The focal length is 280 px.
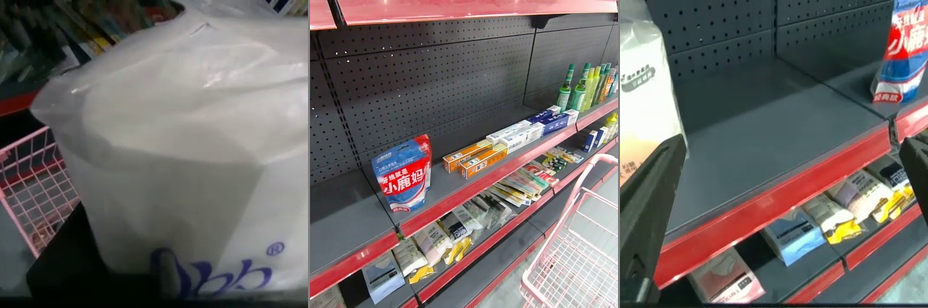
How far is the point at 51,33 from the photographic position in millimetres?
845

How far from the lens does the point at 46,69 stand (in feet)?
2.658

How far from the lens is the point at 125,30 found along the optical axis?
36.79 inches

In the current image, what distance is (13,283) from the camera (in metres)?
1.065

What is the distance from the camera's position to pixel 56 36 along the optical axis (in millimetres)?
848

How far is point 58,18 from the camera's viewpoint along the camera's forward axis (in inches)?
34.76

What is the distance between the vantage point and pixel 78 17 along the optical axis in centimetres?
90.2

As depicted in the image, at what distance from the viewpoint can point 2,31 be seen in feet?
2.574

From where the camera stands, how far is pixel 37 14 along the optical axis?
2.817 feet
